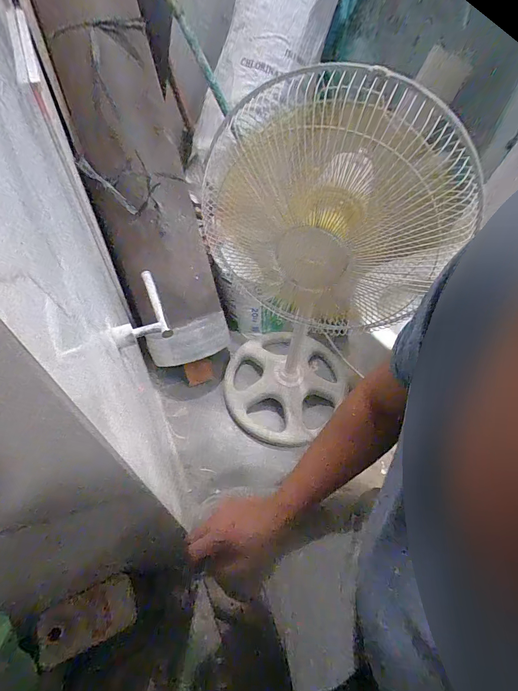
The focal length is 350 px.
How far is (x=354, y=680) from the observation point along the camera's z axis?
0.409 meters

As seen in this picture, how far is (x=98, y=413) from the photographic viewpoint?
3.362 feet

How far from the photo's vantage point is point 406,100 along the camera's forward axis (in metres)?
0.404

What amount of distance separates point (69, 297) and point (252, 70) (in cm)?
89.5

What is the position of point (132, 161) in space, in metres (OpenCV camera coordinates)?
(-0.325, -0.475, 0.896)

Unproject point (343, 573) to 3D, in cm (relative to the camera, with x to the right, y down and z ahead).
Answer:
(11.6, 31.3, 47.6)

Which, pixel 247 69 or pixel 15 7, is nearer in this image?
pixel 15 7

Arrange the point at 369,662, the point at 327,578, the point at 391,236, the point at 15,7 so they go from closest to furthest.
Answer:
the point at 369,662 < the point at 327,578 < the point at 391,236 < the point at 15,7

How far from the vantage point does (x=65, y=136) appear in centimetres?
99.8

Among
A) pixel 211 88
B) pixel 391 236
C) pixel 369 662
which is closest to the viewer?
pixel 369 662

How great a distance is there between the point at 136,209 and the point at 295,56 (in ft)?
2.505

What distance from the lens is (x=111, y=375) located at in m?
1.082

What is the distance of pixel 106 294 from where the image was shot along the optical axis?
99.1 centimetres

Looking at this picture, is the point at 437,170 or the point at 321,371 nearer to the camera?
the point at 437,170

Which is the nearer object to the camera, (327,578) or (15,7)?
(327,578)

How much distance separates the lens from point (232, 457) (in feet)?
3.448

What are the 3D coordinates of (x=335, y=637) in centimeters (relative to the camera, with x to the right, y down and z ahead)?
(9.6, 36.9, 44.0)

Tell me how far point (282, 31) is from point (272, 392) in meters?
1.112

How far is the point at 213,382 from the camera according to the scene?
1.186m

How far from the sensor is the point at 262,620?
46.7 centimetres

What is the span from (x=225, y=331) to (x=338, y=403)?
43.8 centimetres

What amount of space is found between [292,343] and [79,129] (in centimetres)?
87.9

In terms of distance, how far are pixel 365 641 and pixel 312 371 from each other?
81.9 cm
